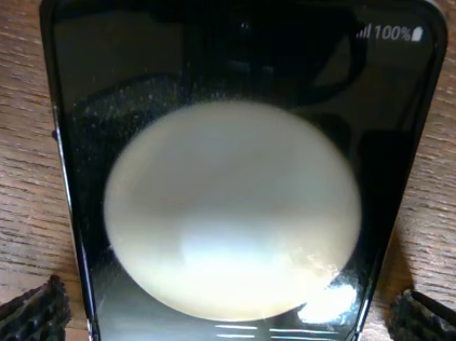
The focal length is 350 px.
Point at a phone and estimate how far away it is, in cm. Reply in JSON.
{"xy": [237, 150], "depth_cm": 7.0}
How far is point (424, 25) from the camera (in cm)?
6.4
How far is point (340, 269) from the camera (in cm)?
8.3
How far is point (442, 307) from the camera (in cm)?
8.2
